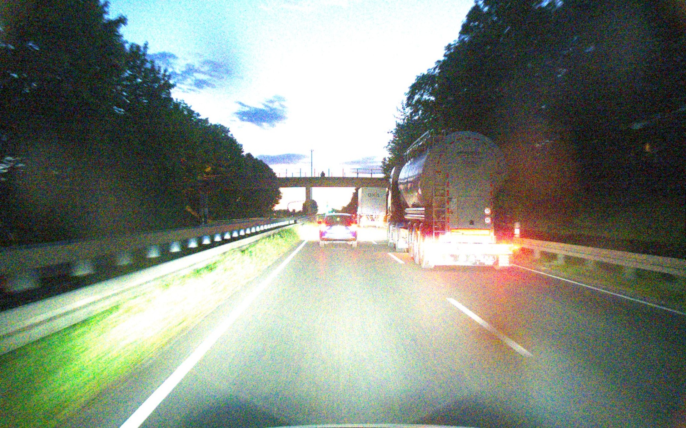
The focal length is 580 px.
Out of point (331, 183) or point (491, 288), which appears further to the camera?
point (331, 183)

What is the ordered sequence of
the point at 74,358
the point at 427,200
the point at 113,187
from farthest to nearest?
the point at 113,187 > the point at 427,200 > the point at 74,358

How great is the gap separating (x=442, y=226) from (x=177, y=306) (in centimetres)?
943

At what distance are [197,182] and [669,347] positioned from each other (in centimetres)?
6736

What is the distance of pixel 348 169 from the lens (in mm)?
73344

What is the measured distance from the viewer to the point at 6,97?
30523 millimetres

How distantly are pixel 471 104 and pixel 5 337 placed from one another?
29.0m

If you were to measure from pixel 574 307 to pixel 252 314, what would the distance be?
516 centimetres

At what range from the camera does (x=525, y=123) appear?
1013 inches

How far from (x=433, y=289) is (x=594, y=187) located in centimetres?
1488

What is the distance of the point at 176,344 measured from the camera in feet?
21.4

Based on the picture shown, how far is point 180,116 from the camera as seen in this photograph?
5745cm

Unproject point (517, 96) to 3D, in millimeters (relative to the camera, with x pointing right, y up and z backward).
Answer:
(7336, 4721, -25068)

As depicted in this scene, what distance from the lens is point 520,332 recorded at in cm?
737

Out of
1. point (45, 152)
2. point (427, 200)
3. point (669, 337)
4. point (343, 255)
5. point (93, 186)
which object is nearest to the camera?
point (669, 337)

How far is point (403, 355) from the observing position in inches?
242

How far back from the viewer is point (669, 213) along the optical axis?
1946 cm

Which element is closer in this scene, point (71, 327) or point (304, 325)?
point (71, 327)

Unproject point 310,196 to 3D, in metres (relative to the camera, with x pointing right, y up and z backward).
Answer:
(-4.97, 1.74, -75.02)

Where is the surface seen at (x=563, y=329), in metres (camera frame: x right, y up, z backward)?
(2.83, -1.49, -7.60)

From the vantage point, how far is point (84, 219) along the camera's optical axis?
40911mm

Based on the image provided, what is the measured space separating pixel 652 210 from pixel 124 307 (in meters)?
19.8
